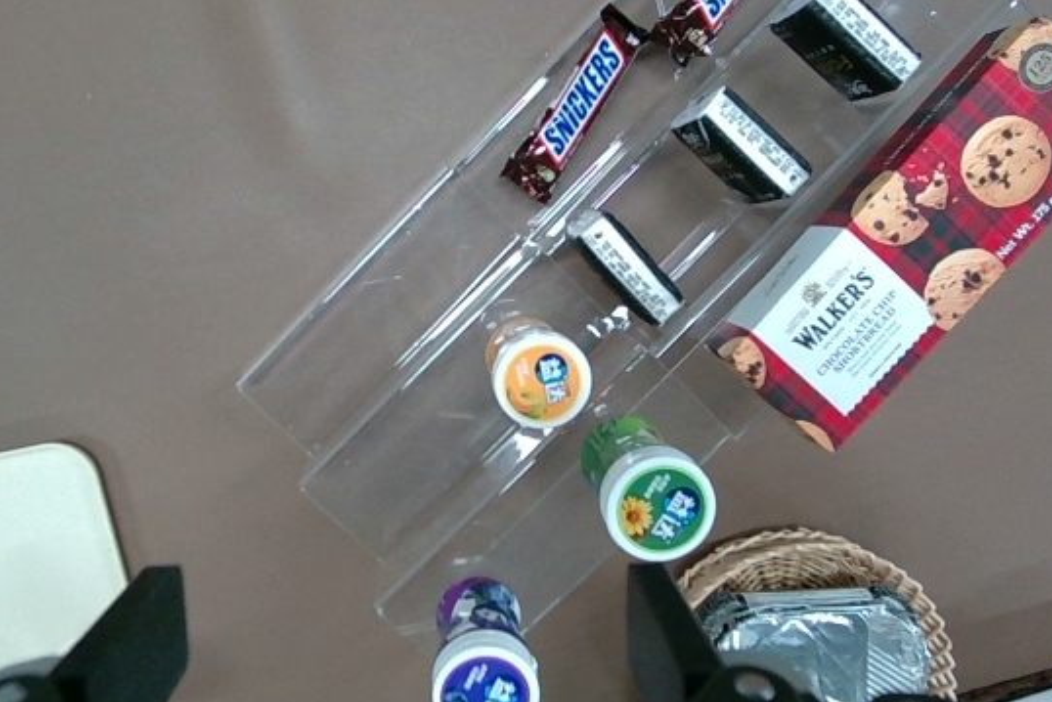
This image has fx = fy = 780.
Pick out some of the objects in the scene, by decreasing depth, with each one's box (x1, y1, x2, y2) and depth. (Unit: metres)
1. wicker basket: [679, 528, 956, 700]; 0.574 m
2. chocolate candy bar: [501, 6, 649, 203]; 0.521 m
3. chocolate candy bar: [569, 209, 684, 327]; 0.439 m
4. chocolate candy bar: [673, 86, 811, 203]; 0.427 m
5. white bottle green label: [616, 465, 706, 553]; 0.381 m

